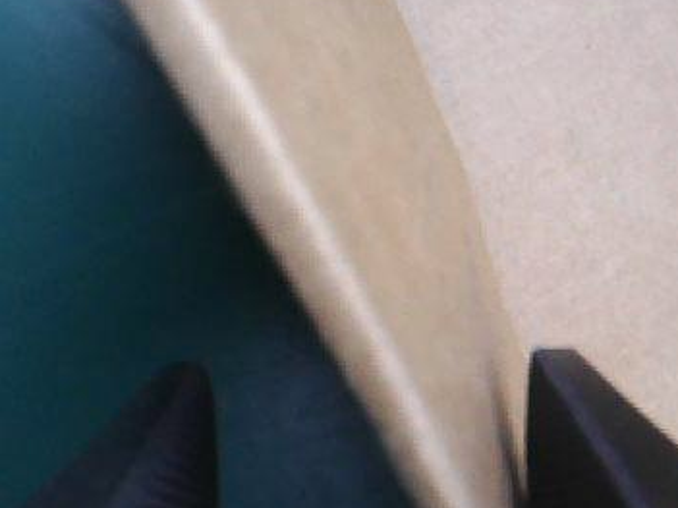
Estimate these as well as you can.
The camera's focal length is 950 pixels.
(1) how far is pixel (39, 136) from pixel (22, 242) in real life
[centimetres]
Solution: 1.9 centimetres or so.
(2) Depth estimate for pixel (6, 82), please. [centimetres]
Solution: Roughly 16.2 centimetres.
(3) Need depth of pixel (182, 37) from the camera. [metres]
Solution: Estimated at 0.069 metres.
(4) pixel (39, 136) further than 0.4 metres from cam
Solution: Nope
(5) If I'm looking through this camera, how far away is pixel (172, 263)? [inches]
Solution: 6.8 inches.
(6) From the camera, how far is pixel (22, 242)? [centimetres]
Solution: Its depth is about 16.8 centimetres.
